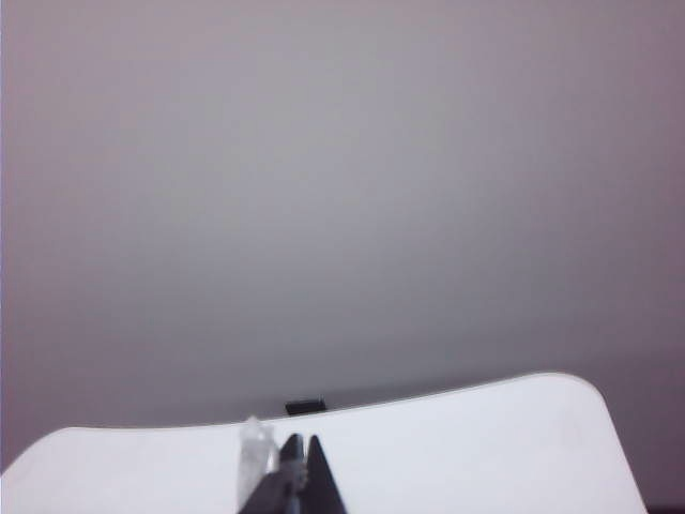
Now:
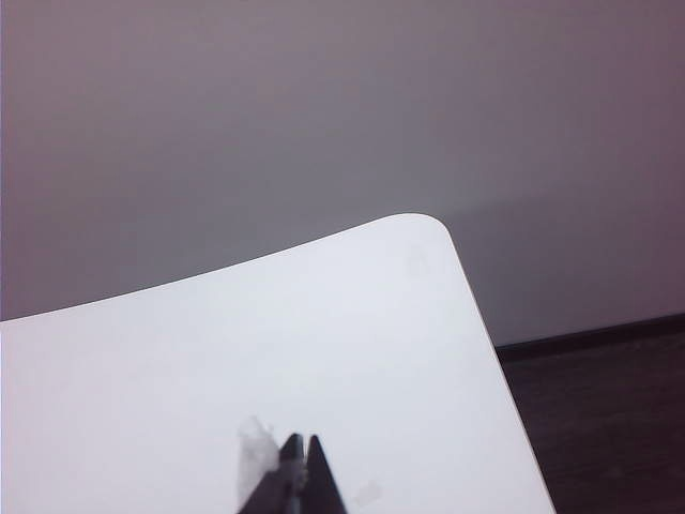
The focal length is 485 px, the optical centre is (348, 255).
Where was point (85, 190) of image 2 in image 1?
[252, 307]
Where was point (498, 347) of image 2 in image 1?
[649, 509]
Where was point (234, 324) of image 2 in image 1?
[386, 468]
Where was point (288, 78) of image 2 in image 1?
[437, 225]
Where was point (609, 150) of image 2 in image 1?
out of view
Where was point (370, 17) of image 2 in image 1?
[518, 177]
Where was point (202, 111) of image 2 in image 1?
[359, 250]
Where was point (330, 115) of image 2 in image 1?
[473, 257]
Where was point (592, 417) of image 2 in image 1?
out of view
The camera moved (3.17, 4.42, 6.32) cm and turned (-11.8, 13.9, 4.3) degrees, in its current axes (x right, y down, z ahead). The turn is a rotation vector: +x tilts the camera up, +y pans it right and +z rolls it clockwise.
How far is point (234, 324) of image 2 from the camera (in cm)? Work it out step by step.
In image 1: (386, 468)
Lens distortion: small
Without the rotation = (386, 468) rotated by (11.8, -13.9, -4.3) degrees = (280, 359)
Parallax in x = 280 - 234 = 46 px
Pixels from centre = 280 - 348 = -68 px
Depth = (focal length * move right - pixels from centre * move ahead) / parallax = (485 * 3.17 - (-68) * 6.32) / 46 = (1537.45 - (-429.76)) / 46 = 1967.21 / 46 = 42.8 cm
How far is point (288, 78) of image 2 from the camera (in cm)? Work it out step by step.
In image 1: (437, 225)
Lens distortion: small
Without the rotation = (437, 225) rotated by (11.8, -13.9, -4.3) degrees = (313, 120)
Parallax in y = 120 - 78 = 42 px
Pixels from centre = 120 - 255 = -135 px
Depth = (focal length * move down - pixels from centre * move ahead) / parallax = (485 * 4.42 - (-135) * 6.32) / 42 = (2143.7 - (-853.2)) / 42 = 2996.9 / 42 = 71.4 cm
